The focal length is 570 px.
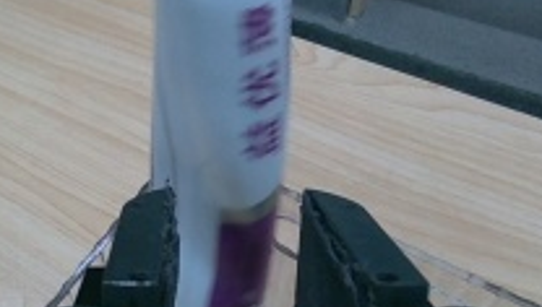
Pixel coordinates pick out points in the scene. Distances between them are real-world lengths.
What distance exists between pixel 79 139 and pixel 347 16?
1.252 meters

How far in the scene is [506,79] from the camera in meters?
1.357

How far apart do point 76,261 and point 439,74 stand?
1216 millimetres

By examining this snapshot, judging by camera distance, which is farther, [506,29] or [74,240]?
[506,29]

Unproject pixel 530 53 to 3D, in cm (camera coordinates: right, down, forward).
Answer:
(58.9, -22.7, 142.4)

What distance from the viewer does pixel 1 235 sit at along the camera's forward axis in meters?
0.257

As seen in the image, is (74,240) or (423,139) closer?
(74,240)

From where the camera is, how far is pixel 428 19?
150.2cm

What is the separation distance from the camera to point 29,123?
0.312 meters

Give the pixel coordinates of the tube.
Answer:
(225,133)

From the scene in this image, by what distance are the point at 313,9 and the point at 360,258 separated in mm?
1467

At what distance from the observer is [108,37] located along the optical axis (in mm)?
373

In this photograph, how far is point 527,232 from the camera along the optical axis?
28.6cm

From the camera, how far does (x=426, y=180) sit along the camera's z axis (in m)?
0.304

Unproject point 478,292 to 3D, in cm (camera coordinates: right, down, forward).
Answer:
(9.0, 6.2, 26.0)

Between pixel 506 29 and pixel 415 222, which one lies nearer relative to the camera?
pixel 415 222

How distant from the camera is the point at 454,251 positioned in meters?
0.274

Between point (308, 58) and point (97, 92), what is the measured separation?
0.133 m
